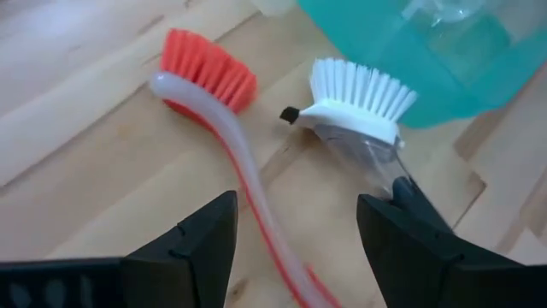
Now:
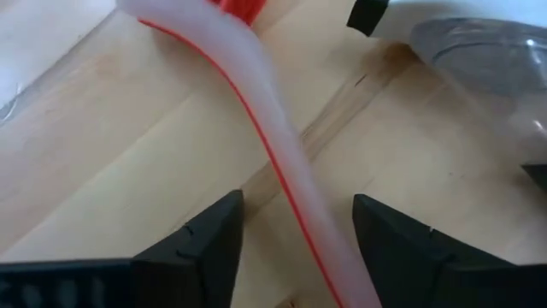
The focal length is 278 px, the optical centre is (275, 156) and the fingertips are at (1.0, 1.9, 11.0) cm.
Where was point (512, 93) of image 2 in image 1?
[364, 164]
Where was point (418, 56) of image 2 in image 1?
[319, 137]
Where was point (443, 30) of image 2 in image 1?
[328, 129]
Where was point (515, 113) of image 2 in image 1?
[367, 174]
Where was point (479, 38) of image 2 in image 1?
[344, 136]
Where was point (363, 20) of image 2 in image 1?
[288, 116]
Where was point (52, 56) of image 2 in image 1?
[86, 122]
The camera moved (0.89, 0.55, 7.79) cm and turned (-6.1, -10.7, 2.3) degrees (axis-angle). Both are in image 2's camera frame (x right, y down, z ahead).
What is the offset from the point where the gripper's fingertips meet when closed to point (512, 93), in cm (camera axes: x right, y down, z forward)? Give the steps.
Match in image 1: (364, 164)
Lens distortion: small
Without the rotation = (364, 164) rotated by (6.1, 10.7, -2.3) degrees = (426, 129)
Parallax in x = 426 − 512 = -86 px
Pixels from centre = 426 − 275 = 151 px
Depth = (focal length × move right − pixels from centre × move ahead) / parallax = (278 × 0.89 − 151 × 7.79) / (-86) = (247.42 − 1176.29) / (-86) = -928.87 / (-86) = 10.8 cm
Right of the camera = (x − centre x) × depth / focal length = (512 − 275) × 10.8 / 278 = 9.2 cm
Down from the camera = (y − centre y) × depth / focal length = (93 − 156) × 10.8 / 278 = -2.4 cm
Offset = (right, down, depth) − fingertips = (9.2, -2.4, 10.8) − (1.0, 1.9, 11.0) = (8.2, -4.3, -0.2) cm
Is that point where the fingertips would close? no
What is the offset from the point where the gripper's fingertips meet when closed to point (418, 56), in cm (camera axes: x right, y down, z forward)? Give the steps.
Match in image 1: (319, 137)
Lens distortion: small
Without the rotation = (319, 137) rotated by (6.1, 10.7, -2.3) degrees = (374, 102)
Parallax in y = 102 − 56 = 46 px
Pixels from centre = 102 − 156 = -54 px
Depth = (focal length × move down − pixels from centre × move ahead) / parallax = (278 × 0.55 − (-54) × 7.79) / 46 = (152.9 − (-420.66)) / 46 = 573.56 / 46 = 12.5 cm
Right of the camera = (x − centre x) × depth / focal length = (418 − 275) × 12.5 / 278 = 6.4 cm
Down from the camera = (y − centre y) × depth / focal length = (56 − 156) × 12.5 / 278 = -4.5 cm
Offset = (right, down, depth) − fingertips = (6.4, -4.5, 12.5) − (1.0, 1.9, 11.0) = (5.4, -6.4, 1.5) cm
Is that point where the fingertips would close? no
